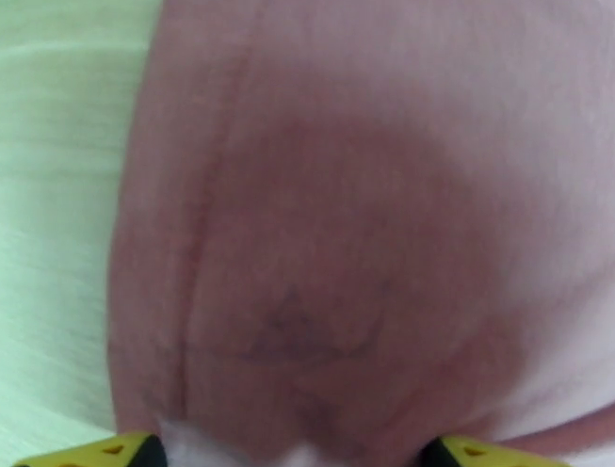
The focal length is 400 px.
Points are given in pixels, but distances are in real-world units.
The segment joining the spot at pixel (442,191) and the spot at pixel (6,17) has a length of 117 mm.
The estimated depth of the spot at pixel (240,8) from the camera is 68 mm.
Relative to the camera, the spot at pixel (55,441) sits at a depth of 94 mm.
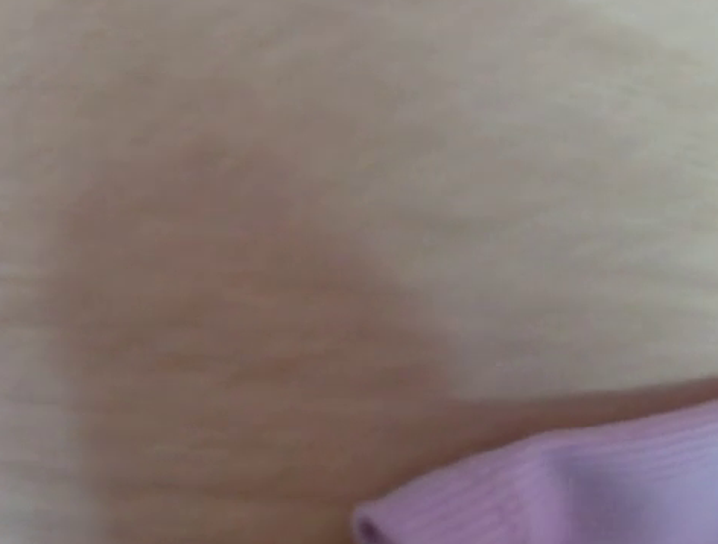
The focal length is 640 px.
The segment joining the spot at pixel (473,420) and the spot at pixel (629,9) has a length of 60 mm.
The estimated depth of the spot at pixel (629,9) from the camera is 77 mm.
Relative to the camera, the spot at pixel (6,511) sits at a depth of 71 mm.
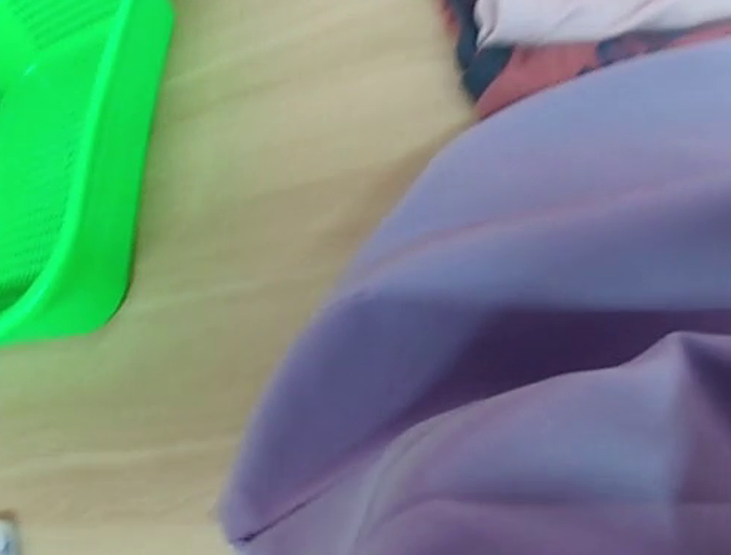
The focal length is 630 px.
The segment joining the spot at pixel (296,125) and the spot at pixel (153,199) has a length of 112 mm.
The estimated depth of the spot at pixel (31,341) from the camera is 401 mm.
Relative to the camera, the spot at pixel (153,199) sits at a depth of 414 mm.
